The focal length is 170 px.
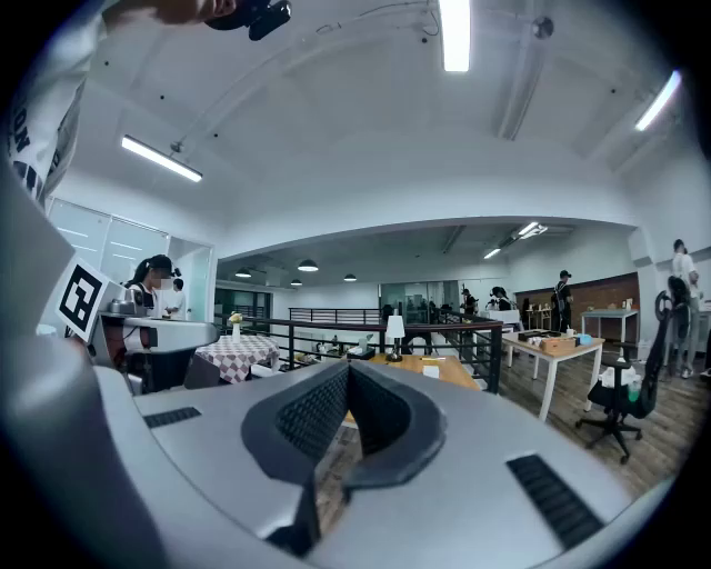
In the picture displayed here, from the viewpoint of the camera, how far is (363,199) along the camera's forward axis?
2.072 meters

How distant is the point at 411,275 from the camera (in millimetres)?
6022

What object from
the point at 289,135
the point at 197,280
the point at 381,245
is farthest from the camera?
the point at 381,245

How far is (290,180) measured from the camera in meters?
2.582

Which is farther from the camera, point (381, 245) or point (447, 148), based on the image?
point (381, 245)

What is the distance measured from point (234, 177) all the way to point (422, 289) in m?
6.681

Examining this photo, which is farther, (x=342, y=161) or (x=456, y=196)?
(x=342, y=161)

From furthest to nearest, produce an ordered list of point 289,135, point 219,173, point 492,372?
1. point 219,173
2. point 289,135
3. point 492,372

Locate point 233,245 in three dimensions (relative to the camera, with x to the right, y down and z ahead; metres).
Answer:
(-2.341, -0.687, 2.876)

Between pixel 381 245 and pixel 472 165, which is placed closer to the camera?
pixel 472 165

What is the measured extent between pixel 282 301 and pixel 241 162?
6.374 metres

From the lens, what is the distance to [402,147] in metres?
1.986

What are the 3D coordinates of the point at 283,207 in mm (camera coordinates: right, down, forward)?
(-1144, -1205, 2550)

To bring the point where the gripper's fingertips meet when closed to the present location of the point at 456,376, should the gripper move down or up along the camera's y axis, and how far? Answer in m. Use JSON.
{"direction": "down", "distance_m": 0.580}

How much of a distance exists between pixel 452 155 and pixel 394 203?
44.11 inches

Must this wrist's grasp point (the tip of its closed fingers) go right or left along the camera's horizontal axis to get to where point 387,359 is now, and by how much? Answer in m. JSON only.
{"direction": "right", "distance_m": 0.295}

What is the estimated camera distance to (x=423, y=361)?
1.240 m

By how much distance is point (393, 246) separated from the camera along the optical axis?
19.580 ft

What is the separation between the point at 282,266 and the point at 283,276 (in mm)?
565

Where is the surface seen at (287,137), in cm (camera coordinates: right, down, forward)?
(-103.5, -225.2, 208.1)

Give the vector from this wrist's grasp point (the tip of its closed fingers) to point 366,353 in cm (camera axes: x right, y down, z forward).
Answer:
(11.7, 57.0, 123.7)

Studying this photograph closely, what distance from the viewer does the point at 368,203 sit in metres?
2.039

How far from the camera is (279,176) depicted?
266.5 cm

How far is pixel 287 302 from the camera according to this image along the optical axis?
7.771 m

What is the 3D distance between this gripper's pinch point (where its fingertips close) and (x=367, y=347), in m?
1.467

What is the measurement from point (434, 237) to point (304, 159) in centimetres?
447.7

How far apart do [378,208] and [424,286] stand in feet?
16.718
